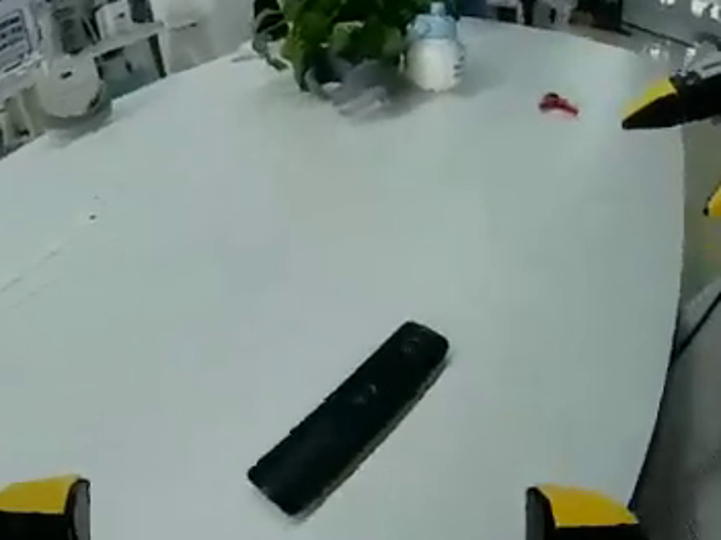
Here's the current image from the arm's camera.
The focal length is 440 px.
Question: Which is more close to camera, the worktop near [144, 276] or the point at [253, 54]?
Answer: The worktop near [144, 276].

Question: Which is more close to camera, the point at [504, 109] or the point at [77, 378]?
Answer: The point at [77, 378].

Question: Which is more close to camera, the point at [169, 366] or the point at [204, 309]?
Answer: The point at [169, 366].

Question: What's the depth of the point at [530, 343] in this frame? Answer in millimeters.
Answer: 295 mm.

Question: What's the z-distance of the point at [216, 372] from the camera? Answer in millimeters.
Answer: 290 mm.

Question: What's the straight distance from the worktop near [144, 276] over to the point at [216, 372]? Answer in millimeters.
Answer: 148 mm.

